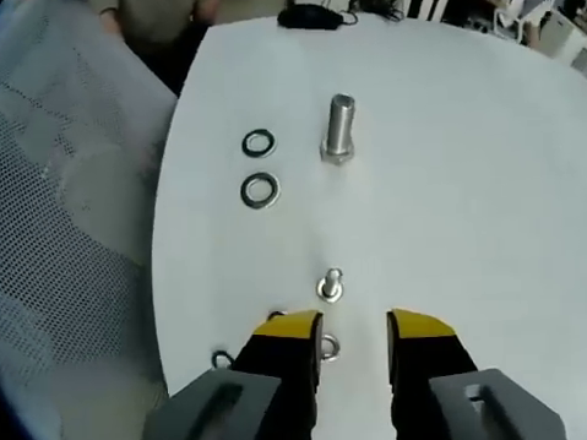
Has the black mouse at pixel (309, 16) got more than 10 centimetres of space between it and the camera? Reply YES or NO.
YES
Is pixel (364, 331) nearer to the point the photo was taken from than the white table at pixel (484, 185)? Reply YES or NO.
YES
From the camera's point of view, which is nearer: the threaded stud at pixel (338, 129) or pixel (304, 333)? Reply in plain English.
Depth-wise, of the threaded stud at pixel (338, 129) and pixel (304, 333), the nearer is pixel (304, 333).
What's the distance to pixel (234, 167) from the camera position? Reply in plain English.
From the viewpoint of this photo, pixel (234, 167) is 24.5 centimetres away.
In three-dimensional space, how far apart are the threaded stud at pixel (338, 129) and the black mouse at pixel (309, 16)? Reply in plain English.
The Euclidean distance from the threaded stud at pixel (338, 129) to the black mouse at pixel (309, 16) measures 28.9 centimetres.
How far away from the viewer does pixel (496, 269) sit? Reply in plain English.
Pixel (496, 269) has a depth from the camera of 18.5 centimetres.
